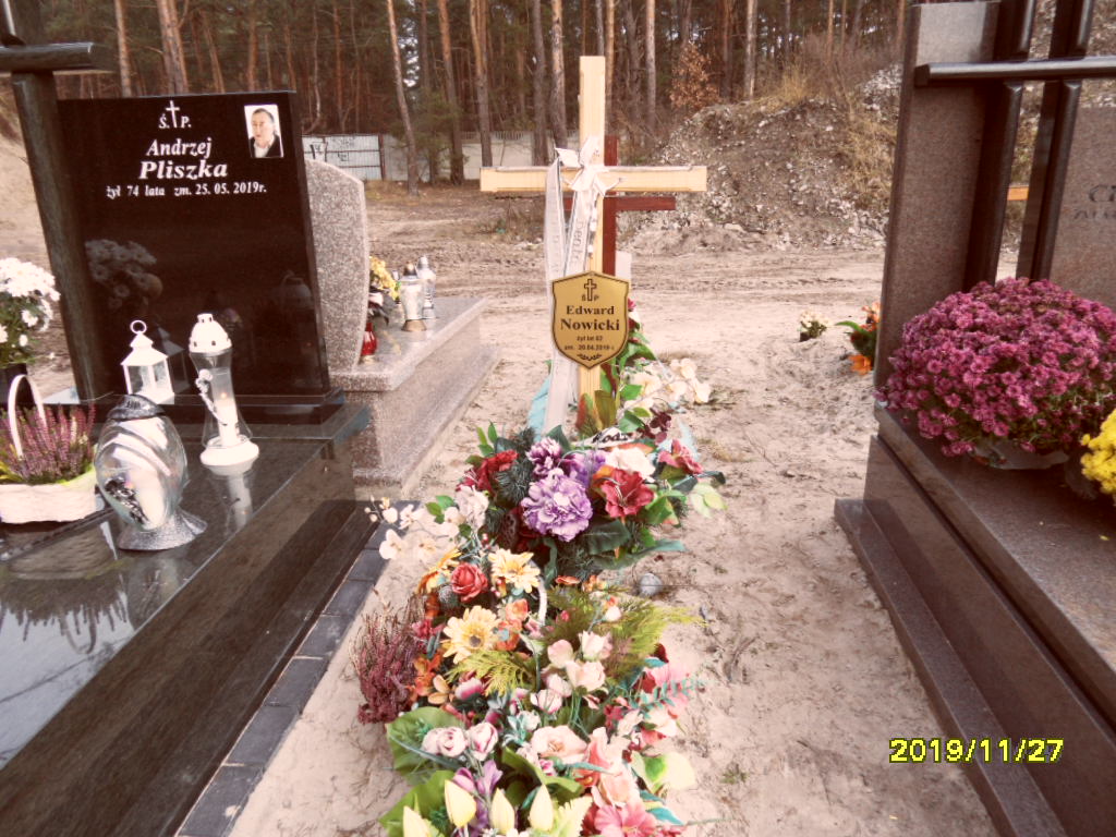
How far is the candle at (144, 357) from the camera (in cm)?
290.9
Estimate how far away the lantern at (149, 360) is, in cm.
290.9
